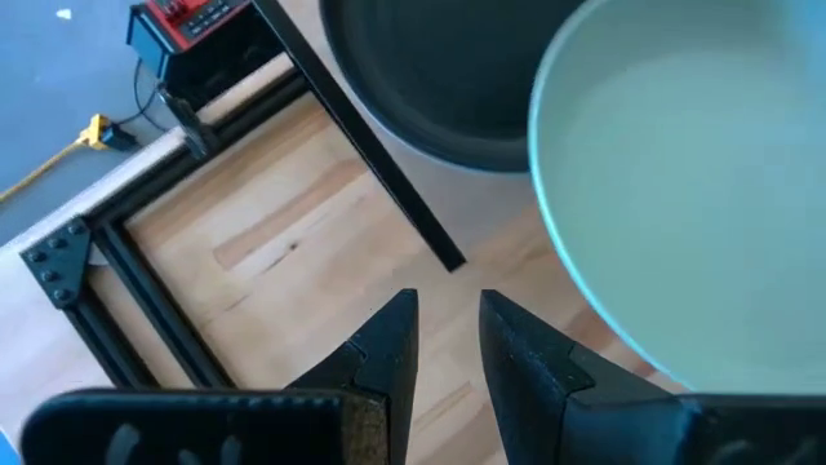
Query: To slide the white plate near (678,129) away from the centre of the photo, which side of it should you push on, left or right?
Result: Left
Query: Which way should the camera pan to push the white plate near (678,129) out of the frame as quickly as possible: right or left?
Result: Left
